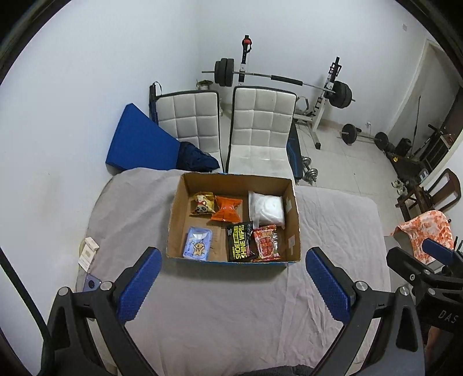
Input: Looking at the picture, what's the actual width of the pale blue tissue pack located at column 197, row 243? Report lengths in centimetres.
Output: Approx. 7.0 centimetres.
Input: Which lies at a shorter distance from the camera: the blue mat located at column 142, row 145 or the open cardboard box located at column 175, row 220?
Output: The open cardboard box.
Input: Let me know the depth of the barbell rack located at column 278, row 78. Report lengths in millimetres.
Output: Approx. 1446 millimetres.
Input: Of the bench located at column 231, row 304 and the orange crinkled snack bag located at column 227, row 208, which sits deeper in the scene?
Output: The orange crinkled snack bag.
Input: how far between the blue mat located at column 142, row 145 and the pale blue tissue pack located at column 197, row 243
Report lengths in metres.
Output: Approx. 0.534 metres.
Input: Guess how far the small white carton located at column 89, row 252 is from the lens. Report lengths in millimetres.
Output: Approx. 411 millimetres.
